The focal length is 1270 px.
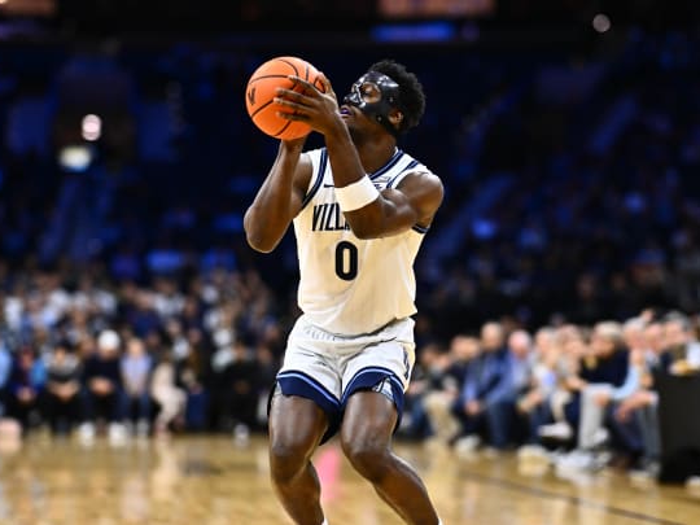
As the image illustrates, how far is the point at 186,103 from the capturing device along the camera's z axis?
30547 millimetres

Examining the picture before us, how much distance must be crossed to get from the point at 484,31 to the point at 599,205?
616 centimetres

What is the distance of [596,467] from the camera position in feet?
44.1

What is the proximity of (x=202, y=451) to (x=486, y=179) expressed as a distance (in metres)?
13.8

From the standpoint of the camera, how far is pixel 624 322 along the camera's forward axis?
1748cm

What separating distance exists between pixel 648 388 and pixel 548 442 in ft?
6.20

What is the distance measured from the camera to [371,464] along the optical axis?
518cm

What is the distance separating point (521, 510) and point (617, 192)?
1395 centimetres

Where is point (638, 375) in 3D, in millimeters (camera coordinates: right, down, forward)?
(3020, 1181, 13348)

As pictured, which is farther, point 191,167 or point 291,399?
point 191,167

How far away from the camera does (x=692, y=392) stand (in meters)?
11.6

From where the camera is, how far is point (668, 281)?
18519 mm

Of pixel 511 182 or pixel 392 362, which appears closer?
pixel 392 362

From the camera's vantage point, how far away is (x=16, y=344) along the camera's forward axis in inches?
761

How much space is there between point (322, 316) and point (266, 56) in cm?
2410

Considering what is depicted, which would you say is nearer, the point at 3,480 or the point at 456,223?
the point at 3,480

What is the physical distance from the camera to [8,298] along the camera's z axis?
2074cm

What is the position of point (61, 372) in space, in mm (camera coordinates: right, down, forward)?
(-4196, 1603, 18514)

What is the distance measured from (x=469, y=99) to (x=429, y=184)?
25.5 metres

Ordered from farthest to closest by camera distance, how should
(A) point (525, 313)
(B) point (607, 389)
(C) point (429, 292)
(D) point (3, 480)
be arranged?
(C) point (429, 292) > (A) point (525, 313) > (B) point (607, 389) > (D) point (3, 480)

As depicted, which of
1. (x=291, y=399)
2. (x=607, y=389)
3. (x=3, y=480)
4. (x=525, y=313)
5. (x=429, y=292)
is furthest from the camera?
(x=429, y=292)

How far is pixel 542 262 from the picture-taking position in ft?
69.8

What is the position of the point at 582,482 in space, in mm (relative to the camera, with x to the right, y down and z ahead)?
(2191, 2075, 12001)
